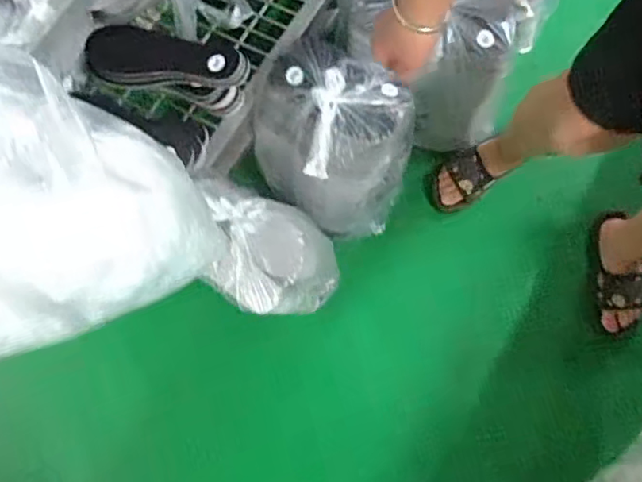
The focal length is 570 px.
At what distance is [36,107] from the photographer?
1.634 feet

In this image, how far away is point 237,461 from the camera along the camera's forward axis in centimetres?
132.7

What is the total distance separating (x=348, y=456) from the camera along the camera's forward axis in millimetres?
1367

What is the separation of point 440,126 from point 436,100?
0.05m

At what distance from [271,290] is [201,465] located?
673 millimetres

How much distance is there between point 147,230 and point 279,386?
0.98m

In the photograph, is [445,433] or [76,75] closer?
[76,75]

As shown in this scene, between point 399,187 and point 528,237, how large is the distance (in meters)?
0.29

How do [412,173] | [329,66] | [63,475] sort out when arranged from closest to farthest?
1. [329,66]
2. [412,173]
3. [63,475]

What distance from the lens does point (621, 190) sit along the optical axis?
0.97 meters

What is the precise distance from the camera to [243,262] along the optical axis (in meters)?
0.82

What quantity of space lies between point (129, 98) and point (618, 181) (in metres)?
0.86

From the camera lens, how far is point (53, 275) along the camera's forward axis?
499 mm

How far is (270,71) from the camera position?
0.92 metres

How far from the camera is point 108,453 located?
4.121 ft

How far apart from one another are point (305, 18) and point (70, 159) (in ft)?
1.80

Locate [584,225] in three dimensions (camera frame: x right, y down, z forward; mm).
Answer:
(505, -30, 1027)

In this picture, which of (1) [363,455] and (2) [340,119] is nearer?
(2) [340,119]

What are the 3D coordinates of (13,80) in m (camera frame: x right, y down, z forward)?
(-0.245, -0.130, 0.491)

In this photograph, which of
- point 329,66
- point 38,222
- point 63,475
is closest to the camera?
point 38,222

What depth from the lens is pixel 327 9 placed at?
998 mm

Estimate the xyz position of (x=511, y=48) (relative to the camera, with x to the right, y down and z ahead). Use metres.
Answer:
(0.295, -0.299, 0.839)

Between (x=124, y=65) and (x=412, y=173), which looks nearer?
(x=124, y=65)
